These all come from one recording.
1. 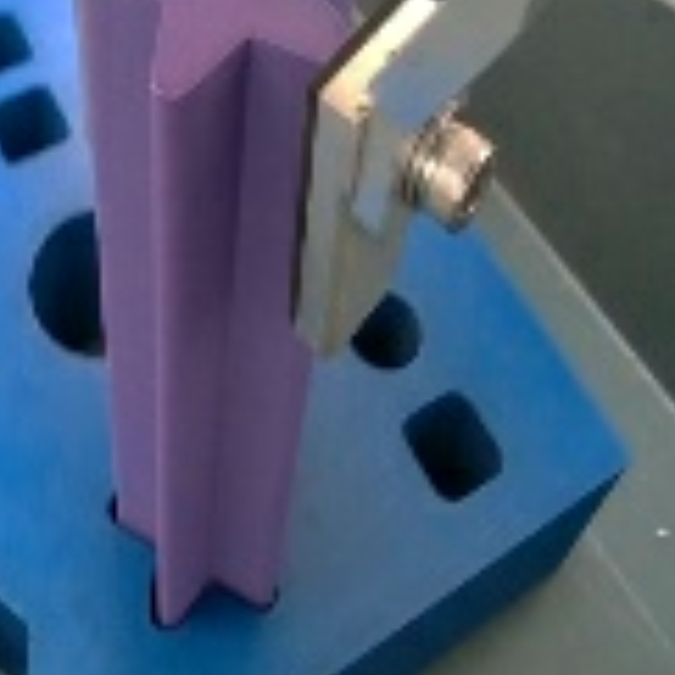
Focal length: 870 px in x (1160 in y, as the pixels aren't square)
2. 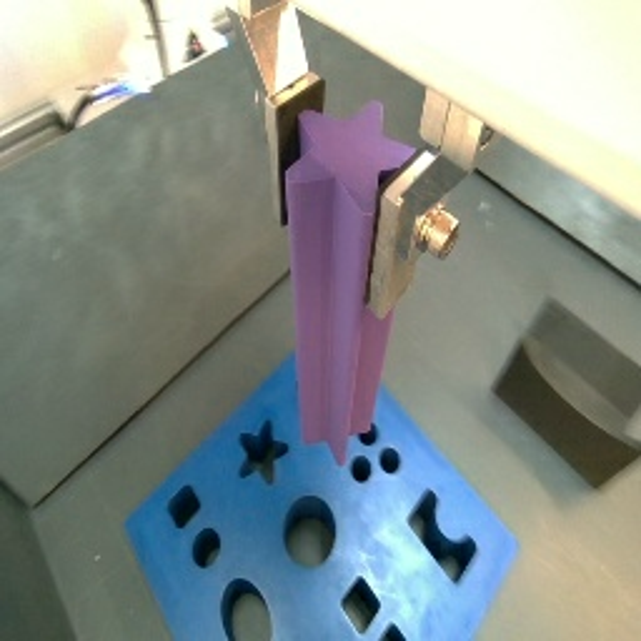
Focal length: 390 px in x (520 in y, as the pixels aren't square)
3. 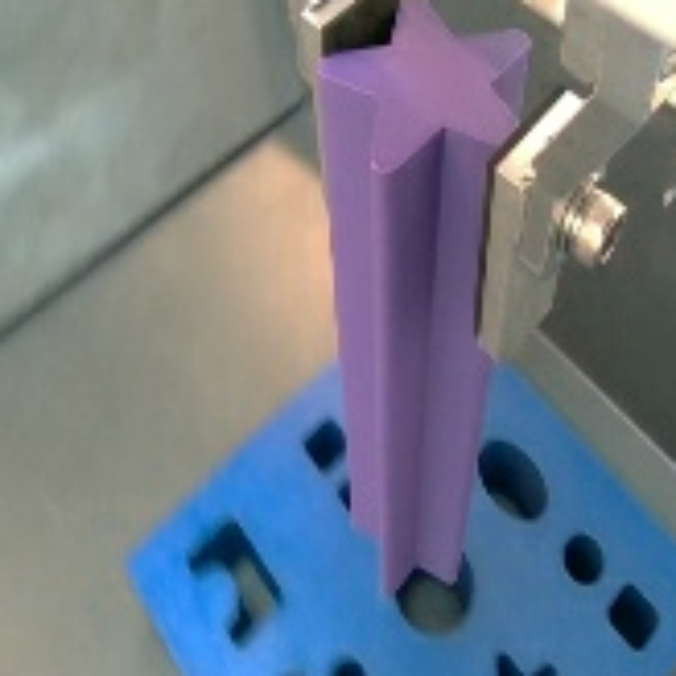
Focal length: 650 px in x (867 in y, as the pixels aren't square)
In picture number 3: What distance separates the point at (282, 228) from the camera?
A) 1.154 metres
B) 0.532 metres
B)
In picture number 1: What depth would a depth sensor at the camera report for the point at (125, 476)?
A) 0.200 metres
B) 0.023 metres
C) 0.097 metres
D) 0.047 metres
A)
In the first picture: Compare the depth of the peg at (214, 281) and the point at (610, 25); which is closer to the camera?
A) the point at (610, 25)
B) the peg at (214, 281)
B)
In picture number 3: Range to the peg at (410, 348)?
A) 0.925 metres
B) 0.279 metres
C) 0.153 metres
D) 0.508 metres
C)
